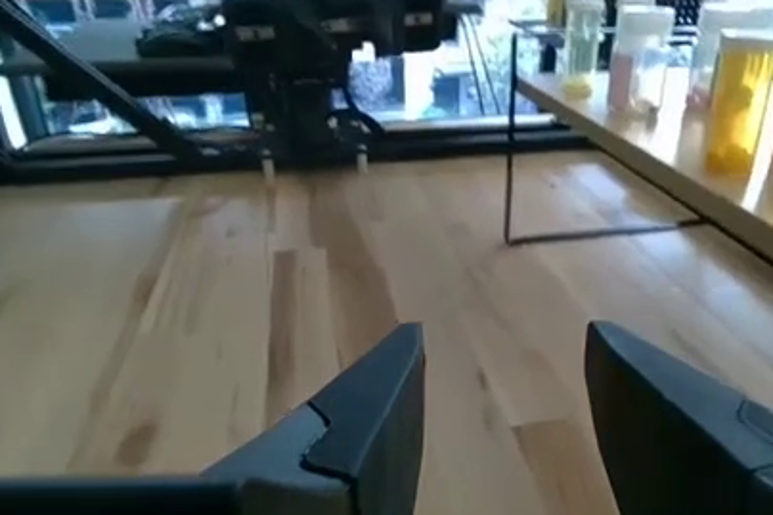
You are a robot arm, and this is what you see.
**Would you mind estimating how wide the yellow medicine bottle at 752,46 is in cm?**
2.3

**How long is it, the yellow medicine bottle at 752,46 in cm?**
6.2

